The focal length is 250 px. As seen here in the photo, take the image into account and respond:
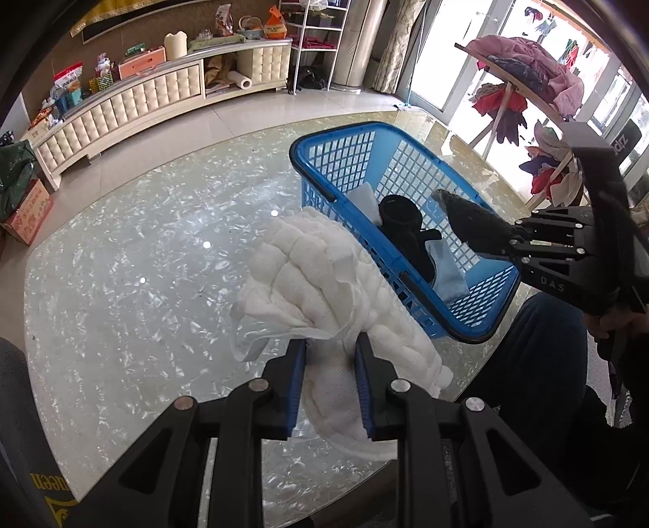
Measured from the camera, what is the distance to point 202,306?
0.267 metres

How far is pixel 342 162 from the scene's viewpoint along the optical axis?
0.297 m

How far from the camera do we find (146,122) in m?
0.934

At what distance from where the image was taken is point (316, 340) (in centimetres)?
10.7

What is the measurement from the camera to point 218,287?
281mm

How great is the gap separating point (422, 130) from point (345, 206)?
551 mm

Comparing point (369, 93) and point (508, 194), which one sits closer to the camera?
point (508, 194)

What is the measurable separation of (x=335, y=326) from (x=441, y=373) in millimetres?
81

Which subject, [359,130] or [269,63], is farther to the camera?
[269,63]

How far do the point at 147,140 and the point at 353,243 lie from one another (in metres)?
1.504

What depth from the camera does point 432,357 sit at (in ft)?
0.439

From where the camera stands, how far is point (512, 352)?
0.941ft

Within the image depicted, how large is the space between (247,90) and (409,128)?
1.248 metres

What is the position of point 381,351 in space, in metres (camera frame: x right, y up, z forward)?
(0.028, -0.041, 0.122)

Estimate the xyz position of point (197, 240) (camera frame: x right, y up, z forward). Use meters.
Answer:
(-0.178, 0.044, 0.304)

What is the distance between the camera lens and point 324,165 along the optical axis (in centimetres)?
27.7

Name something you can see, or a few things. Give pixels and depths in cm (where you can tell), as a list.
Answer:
- marbled glass table (122, 260)
- blue basket (337, 150): 27.3 cm
- dark cloth (475, 228): 17.9 cm
- white quilted cloth (325, 280): 11.3 cm
- clothes rack (501, 112): 62.1 cm

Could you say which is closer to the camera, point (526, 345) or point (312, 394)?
point (312, 394)
